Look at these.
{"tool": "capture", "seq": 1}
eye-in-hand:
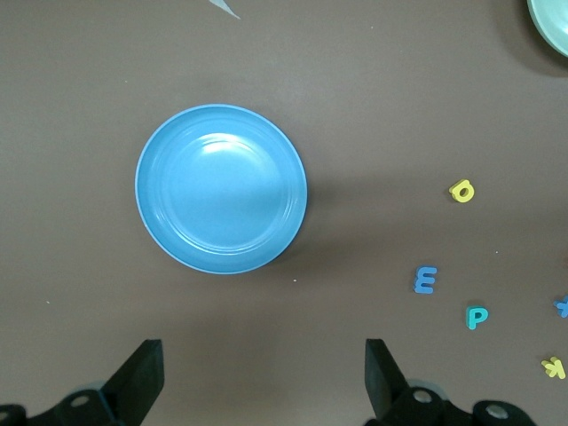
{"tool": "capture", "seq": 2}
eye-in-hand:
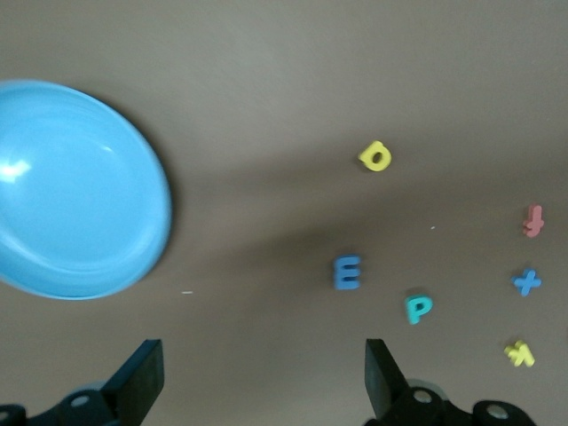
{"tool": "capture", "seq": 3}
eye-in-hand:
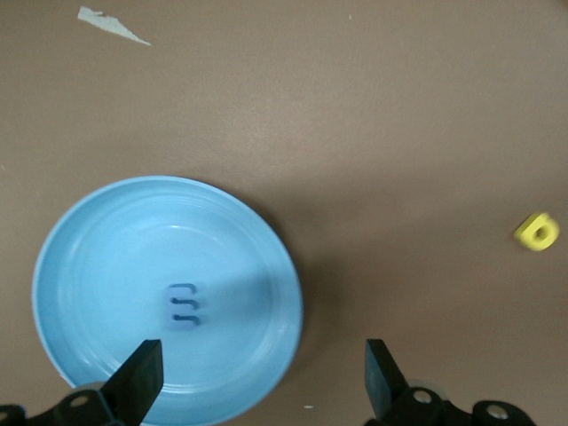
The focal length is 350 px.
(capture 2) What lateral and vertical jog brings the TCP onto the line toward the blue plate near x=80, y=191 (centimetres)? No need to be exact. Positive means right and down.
[-18, -7]

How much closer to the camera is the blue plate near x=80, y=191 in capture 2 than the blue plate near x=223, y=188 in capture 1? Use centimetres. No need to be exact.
9

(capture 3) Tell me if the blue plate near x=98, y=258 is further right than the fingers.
no

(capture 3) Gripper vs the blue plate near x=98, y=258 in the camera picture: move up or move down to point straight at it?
up

